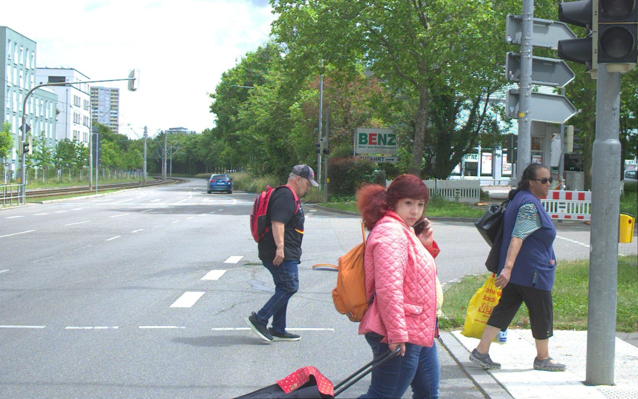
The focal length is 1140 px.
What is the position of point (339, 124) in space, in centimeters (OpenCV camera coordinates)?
(101, -317, 5131)

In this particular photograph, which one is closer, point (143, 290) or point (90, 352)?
point (90, 352)

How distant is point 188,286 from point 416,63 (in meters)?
39.7

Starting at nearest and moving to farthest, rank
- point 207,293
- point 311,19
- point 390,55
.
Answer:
point 207,293 < point 311,19 < point 390,55

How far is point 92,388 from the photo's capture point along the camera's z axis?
26.7 ft

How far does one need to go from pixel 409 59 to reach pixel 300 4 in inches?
379

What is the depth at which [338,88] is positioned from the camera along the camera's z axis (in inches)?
2303

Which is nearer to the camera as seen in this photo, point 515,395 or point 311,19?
point 515,395

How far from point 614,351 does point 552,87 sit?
5.19 meters

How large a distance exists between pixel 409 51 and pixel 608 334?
122ft

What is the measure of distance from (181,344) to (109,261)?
902cm

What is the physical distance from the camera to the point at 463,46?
132ft

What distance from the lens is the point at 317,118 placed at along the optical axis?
5986cm

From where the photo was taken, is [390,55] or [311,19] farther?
[390,55]

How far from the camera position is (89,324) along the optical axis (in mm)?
11289

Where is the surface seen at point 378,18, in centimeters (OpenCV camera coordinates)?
(238, -670, 4351)

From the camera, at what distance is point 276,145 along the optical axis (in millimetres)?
75153

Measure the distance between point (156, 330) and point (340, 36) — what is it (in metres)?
32.3

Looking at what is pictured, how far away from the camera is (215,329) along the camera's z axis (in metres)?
11.1

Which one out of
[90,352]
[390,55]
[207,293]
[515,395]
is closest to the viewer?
[515,395]

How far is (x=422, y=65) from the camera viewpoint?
4501 centimetres

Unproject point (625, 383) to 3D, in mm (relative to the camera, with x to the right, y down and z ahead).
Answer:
(2247, 1358, 8295)

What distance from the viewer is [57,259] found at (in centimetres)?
1930
